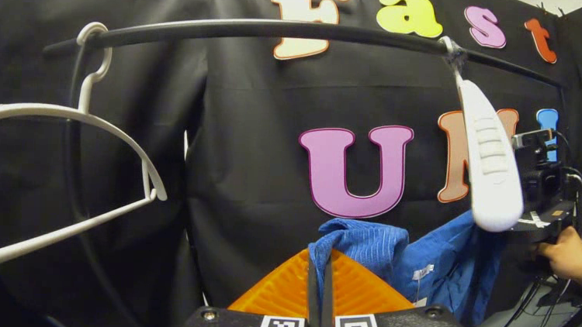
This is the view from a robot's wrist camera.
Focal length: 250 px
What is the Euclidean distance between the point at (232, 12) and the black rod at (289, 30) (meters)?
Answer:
0.675 m
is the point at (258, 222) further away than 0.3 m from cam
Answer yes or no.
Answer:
Yes
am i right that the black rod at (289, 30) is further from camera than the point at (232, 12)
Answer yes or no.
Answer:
No
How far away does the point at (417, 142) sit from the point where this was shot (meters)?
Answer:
0.607 m
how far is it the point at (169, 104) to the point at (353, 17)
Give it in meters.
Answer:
0.591 m
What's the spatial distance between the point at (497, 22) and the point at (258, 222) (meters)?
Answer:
1.174 m
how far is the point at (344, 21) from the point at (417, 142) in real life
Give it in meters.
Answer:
0.460 m
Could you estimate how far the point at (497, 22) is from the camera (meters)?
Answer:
0.548 m
